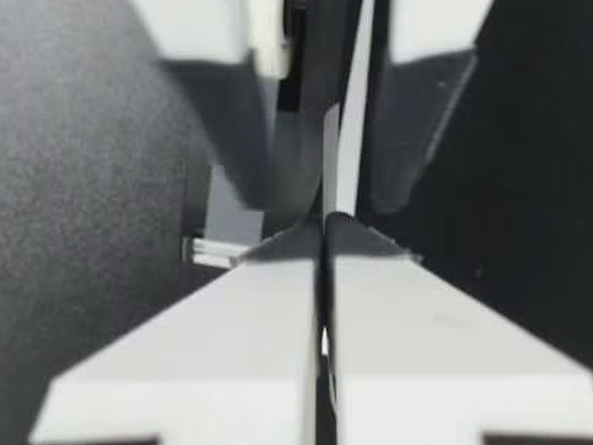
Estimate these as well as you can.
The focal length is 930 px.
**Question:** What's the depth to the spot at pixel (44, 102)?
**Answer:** 376 mm

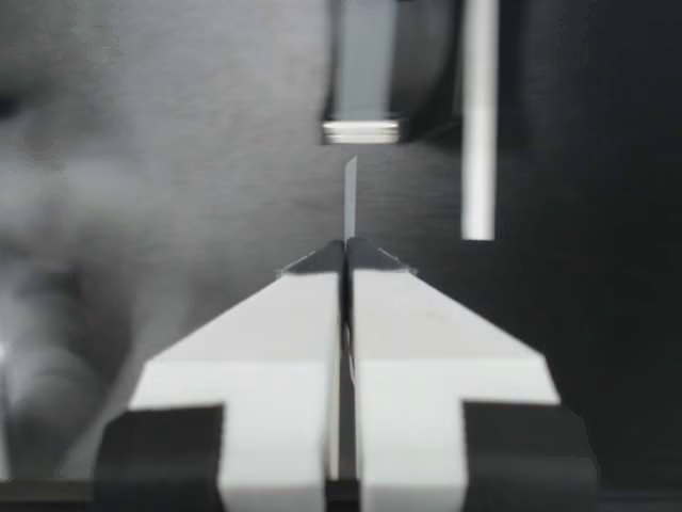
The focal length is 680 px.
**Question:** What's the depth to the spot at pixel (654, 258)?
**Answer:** 278 mm

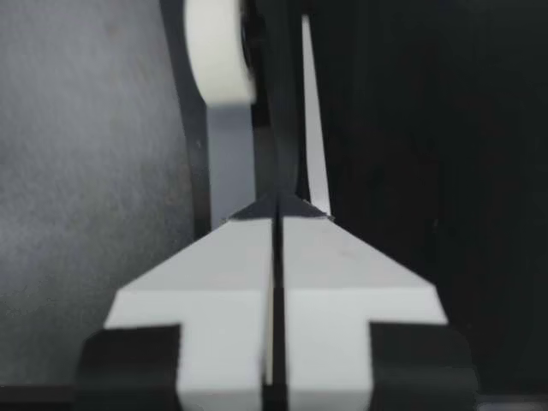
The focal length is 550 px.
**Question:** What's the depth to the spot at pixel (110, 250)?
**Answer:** 299 mm

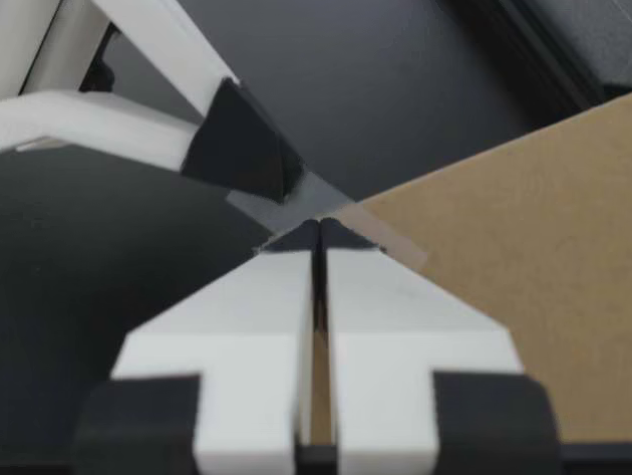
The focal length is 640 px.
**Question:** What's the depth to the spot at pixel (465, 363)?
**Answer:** 63 mm

